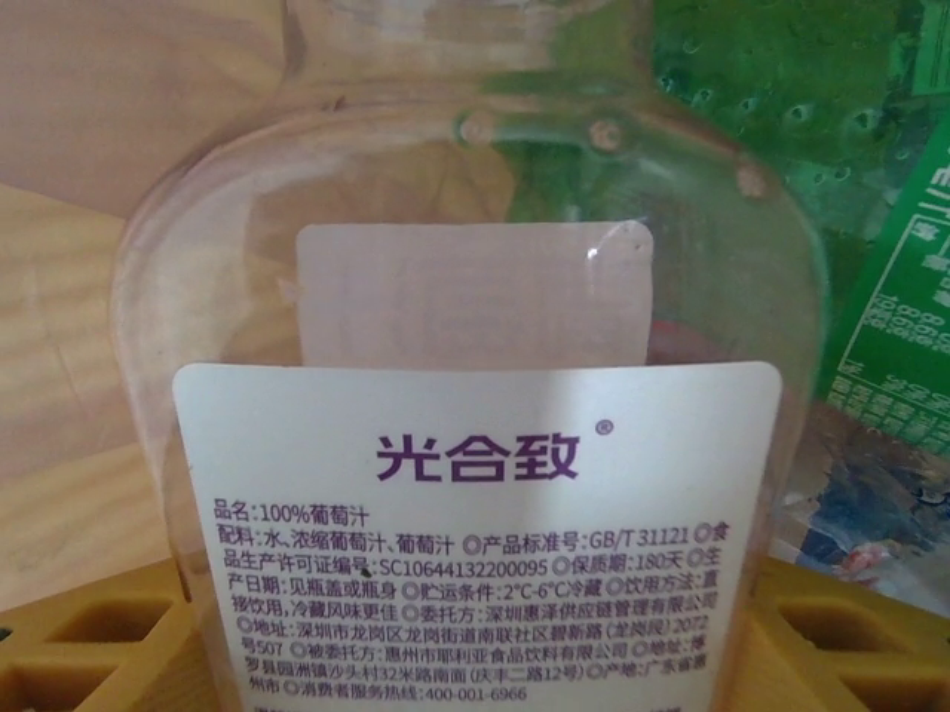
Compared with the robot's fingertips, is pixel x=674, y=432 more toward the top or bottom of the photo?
top
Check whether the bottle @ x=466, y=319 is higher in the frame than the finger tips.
yes
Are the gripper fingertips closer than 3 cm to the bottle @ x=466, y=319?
no
